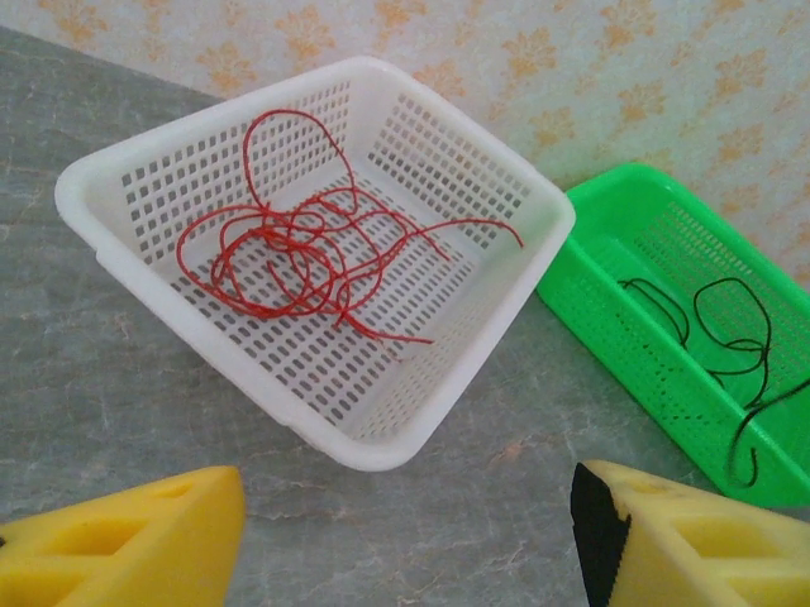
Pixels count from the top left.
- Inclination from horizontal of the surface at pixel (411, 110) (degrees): 78°
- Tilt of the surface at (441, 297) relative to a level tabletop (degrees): 0°
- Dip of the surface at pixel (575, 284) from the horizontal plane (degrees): 71°
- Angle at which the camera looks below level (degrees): 49°
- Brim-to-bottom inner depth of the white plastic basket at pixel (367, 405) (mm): 100 millimetres
